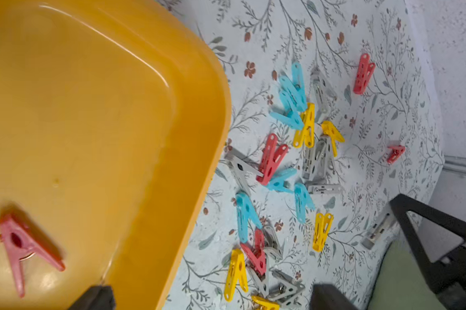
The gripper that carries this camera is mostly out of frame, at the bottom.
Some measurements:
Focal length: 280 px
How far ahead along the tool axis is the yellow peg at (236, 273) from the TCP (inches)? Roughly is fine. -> 6 inches
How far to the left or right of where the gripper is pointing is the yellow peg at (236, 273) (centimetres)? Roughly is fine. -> right: 2 centimetres
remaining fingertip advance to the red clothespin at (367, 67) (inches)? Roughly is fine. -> 15 inches
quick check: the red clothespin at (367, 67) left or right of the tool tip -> right
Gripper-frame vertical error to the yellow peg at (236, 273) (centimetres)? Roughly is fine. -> down: 18 centimetres
